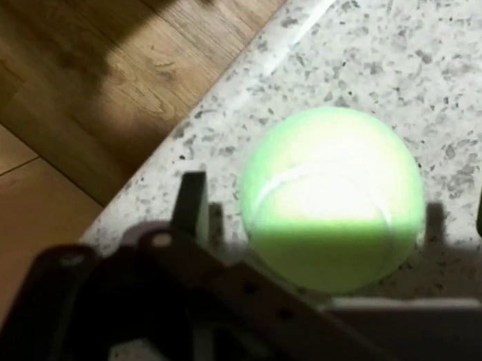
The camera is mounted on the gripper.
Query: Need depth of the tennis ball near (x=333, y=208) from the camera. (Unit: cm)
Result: 16.3 cm
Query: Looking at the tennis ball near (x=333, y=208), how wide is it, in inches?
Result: 2.5 in
